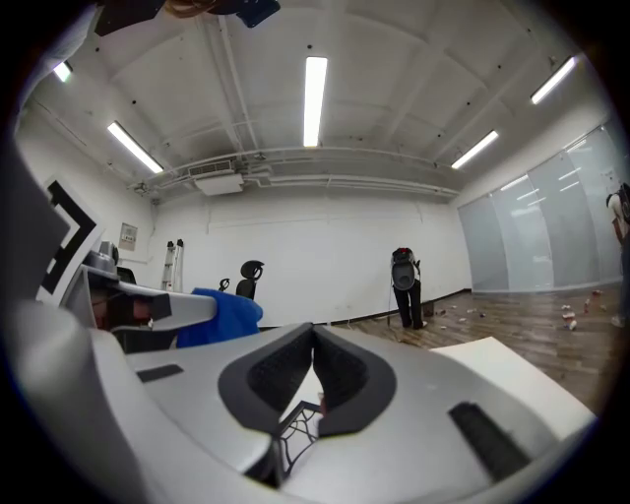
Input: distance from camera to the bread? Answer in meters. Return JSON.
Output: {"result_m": null}
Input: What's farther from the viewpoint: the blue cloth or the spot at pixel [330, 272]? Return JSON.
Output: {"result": "spot at pixel [330, 272]"}
